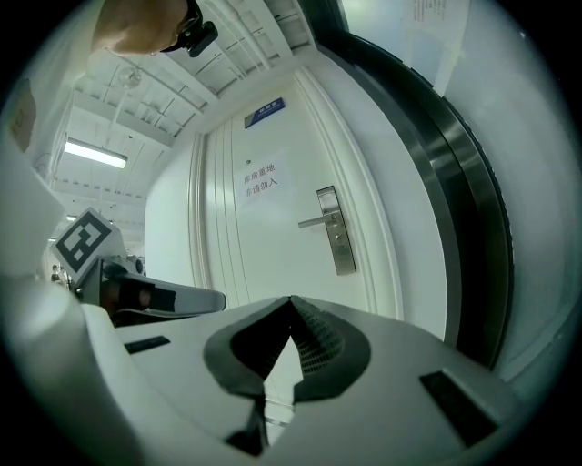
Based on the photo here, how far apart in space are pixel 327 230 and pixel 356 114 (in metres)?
0.537

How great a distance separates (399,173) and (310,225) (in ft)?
1.230

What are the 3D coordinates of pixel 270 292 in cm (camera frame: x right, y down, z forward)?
(-9.0, 27.1, 57.3)

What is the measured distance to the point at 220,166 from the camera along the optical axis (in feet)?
2.633

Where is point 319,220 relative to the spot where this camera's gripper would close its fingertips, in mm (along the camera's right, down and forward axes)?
(105, -89, 355)

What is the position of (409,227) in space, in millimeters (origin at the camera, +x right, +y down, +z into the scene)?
(387, -11, 367)

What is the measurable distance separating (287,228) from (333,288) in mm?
293

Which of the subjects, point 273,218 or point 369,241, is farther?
point 273,218

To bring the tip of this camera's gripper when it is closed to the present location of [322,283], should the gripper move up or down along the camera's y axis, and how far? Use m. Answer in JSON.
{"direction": "down", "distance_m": 0.143}

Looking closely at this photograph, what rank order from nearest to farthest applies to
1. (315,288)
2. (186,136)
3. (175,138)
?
(315,288) < (186,136) < (175,138)

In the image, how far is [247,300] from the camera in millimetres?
618

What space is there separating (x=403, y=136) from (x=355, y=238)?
1.439ft

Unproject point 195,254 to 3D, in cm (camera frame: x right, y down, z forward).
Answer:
(-59.5, 14.3, 74.6)

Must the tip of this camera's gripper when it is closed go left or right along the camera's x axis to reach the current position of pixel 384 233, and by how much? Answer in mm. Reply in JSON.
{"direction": "right", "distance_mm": 297}

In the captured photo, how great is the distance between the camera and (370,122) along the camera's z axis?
0.438 m

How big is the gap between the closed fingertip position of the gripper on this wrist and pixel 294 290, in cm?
46.5

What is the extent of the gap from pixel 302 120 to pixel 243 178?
1.448ft

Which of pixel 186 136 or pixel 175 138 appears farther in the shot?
pixel 175 138

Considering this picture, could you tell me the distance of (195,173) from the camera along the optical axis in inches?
33.56

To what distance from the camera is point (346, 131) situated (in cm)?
45.2

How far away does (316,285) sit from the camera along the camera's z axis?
498mm

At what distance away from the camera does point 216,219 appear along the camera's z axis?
0.755 m

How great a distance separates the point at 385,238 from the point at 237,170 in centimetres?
78.9

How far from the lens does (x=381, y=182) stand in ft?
1.359

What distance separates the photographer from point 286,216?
57.8 cm

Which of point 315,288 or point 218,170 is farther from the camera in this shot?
point 218,170

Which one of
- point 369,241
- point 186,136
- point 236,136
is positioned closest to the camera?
point 369,241
